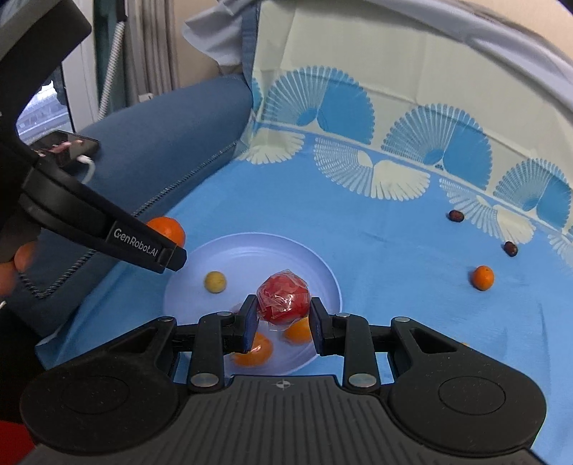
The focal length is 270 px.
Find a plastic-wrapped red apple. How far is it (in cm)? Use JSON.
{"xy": [284, 298], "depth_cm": 13.1}
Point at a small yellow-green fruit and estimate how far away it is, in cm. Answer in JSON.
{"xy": [215, 282], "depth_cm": 29.9}
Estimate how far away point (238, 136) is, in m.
0.571
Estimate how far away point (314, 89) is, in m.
0.534
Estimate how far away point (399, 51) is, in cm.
43.2
